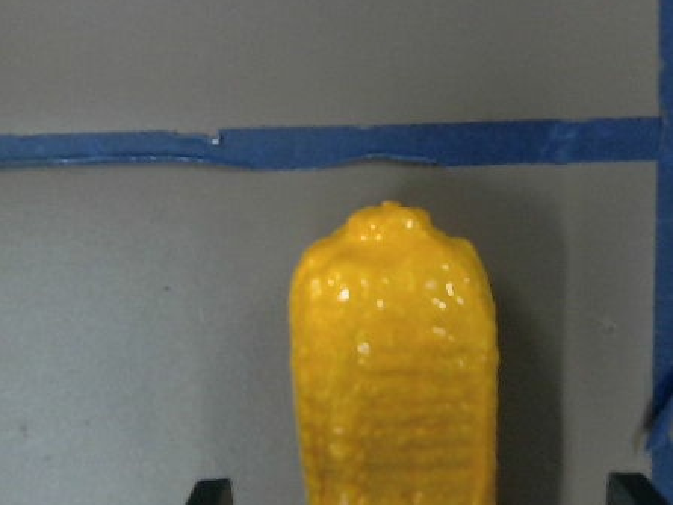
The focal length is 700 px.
In this image, the depth of the surface at [167, 37] is roughly 161 mm.
distance from the surface at [339, 242] to the surface at [271, 307] is roughly 39 mm
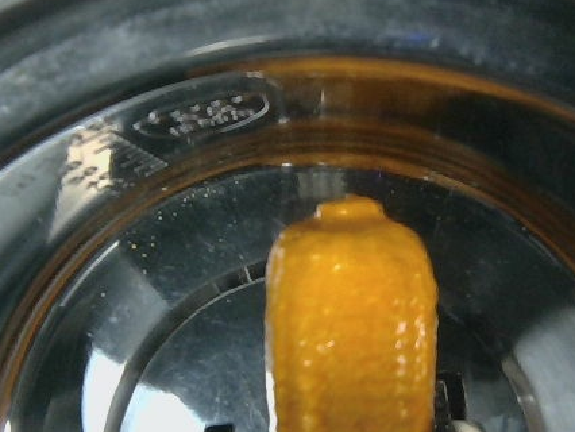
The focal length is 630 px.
In this image, the depth of the surface at [278, 358] is roughly 158 mm.
distance from the surface at [192, 197] to the surface at [343, 380] is roughly 78 mm
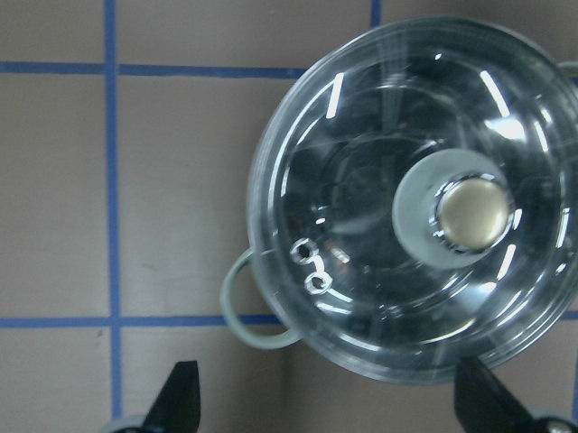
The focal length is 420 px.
In this image, the depth of the surface at [372, 248] is roughly 330 mm.
distance from the surface at [558, 384] to the surface at [162, 153] is roughly 448 mm
